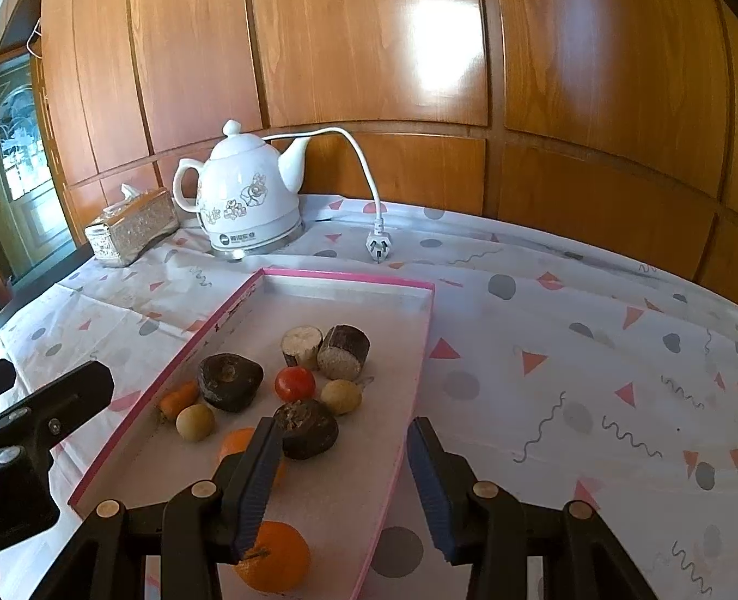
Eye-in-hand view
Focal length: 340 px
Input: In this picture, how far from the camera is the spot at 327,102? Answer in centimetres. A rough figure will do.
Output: 46 cm
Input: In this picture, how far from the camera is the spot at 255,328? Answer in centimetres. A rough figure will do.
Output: 31 cm
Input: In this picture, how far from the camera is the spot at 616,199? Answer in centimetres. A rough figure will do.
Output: 36 cm
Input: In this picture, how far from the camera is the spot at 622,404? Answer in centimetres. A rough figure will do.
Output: 22 cm
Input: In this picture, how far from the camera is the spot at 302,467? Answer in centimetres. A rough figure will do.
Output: 19 cm
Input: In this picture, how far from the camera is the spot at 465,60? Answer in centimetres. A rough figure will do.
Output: 35 cm
